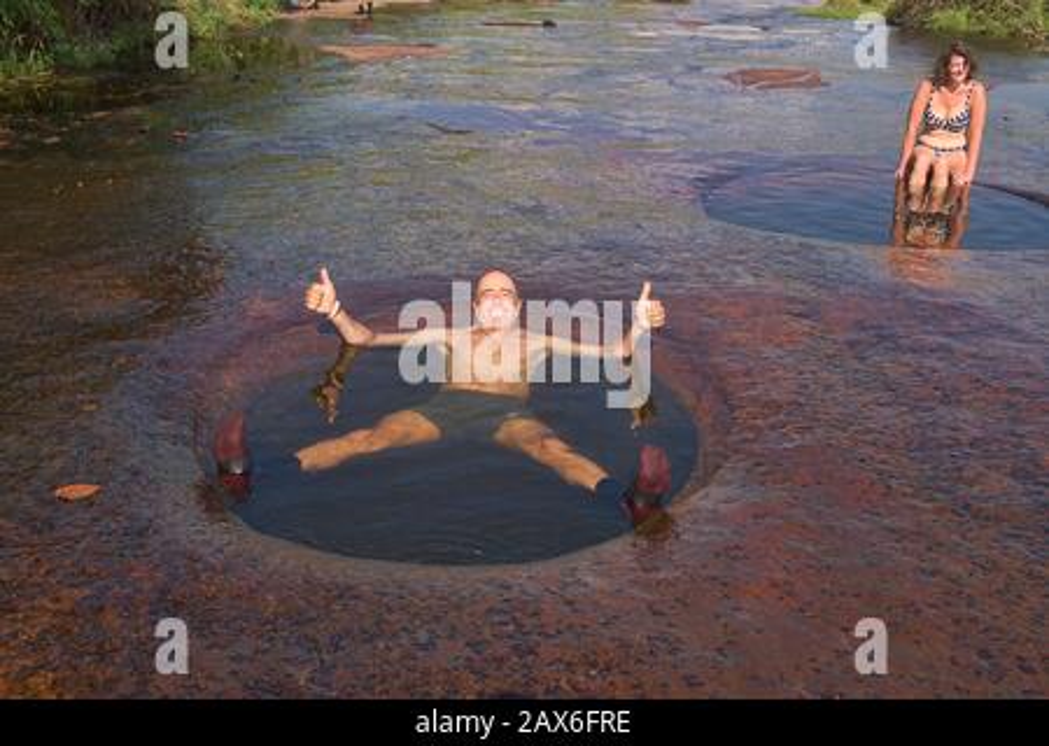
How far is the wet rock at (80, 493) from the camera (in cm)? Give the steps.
Endpoints: (53, 494), (101, 488)
Real span ≈ 20.4 cm
Span in the image = √((101 - 53)² + (494 - 488)²) = 48 px
Focal length ≈ 970 px
Depth = focal length × real span / span in the image = 970 × 20.4 / 48 = 412.2 cm
